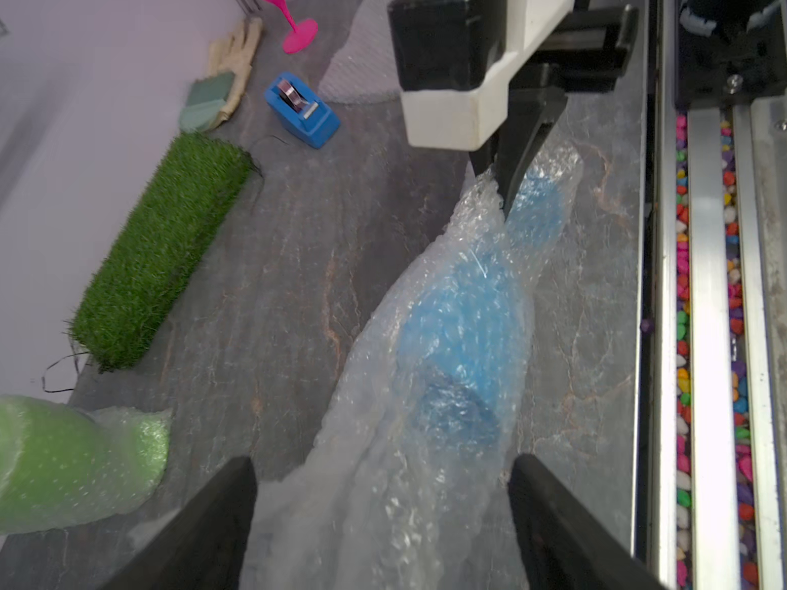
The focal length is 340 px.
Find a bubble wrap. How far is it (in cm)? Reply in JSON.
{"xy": [31, 464], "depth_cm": 26.2}
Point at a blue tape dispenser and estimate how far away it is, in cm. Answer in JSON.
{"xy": [305, 114], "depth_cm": 45.8}
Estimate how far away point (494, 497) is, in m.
0.260
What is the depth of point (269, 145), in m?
0.534
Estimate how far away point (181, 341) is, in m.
0.461
